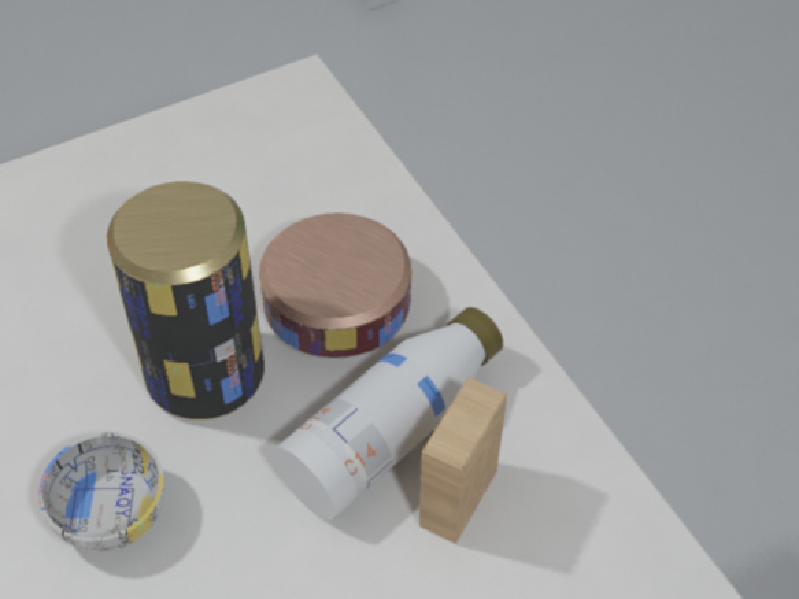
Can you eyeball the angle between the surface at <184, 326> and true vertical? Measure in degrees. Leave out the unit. 0
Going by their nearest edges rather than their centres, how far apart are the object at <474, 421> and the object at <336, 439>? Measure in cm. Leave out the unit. 1.4
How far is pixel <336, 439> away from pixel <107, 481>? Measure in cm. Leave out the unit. 12.5
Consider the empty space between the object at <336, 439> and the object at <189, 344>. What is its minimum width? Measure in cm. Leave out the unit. 4.4
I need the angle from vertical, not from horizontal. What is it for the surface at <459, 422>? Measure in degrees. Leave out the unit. 90
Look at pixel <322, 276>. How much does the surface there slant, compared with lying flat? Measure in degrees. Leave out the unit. 0
